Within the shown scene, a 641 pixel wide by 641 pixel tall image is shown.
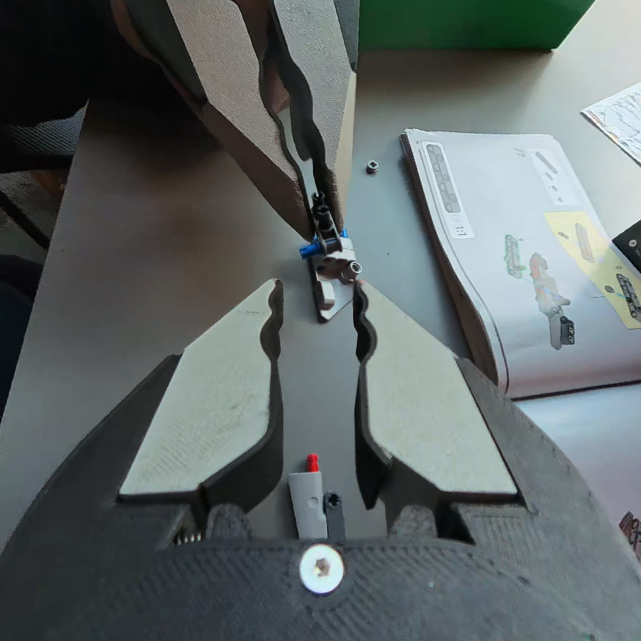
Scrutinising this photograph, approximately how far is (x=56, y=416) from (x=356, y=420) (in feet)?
0.501

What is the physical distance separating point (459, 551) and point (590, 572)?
2.0 cm

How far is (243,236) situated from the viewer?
21.5 centimetres

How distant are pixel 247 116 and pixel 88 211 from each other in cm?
12.7

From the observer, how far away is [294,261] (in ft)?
0.701

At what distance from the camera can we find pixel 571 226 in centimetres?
24.7

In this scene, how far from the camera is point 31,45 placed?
0.210m

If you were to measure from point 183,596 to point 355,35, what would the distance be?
0.184 metres

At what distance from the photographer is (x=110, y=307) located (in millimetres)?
188

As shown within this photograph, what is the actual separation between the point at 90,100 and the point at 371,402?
0.280 meters

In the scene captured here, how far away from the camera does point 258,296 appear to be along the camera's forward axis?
12.1 centimetres

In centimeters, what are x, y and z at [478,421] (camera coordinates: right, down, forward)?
(3.3, 2.2, 7.7)

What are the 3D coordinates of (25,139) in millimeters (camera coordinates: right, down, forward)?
(-261, -160, 321)

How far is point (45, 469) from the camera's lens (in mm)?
156

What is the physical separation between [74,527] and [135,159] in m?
0.228

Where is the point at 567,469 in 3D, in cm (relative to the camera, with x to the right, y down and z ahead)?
(4.6, 2.8, 6.8)

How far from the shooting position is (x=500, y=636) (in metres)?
0.044

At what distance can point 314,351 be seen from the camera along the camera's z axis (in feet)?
0.633
